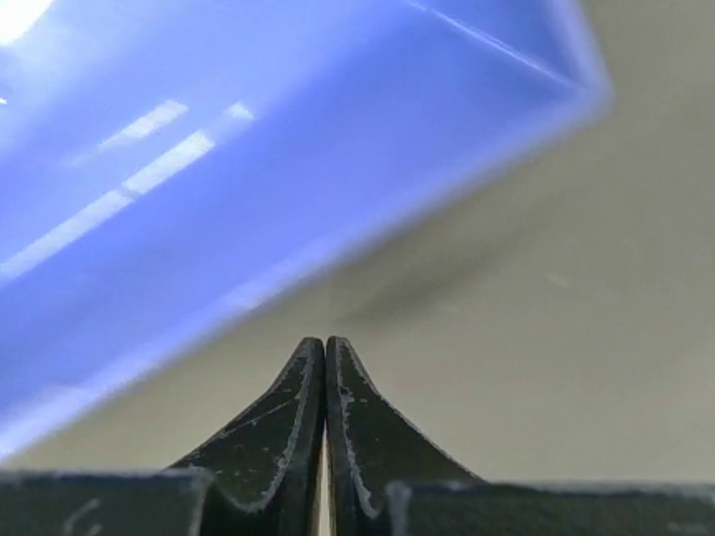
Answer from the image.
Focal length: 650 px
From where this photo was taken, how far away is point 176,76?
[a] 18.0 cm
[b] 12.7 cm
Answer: [b] 12.7 cm
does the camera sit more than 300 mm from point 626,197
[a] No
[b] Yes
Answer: [a] No
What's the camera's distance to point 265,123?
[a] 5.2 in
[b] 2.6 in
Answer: [a] 5.2 in
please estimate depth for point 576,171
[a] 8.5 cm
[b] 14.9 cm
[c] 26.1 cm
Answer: [b] 14.9 cm
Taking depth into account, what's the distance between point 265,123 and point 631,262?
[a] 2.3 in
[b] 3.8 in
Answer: [b] 3.8 in
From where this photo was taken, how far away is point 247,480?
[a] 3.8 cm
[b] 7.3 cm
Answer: [b] 7.3 cm
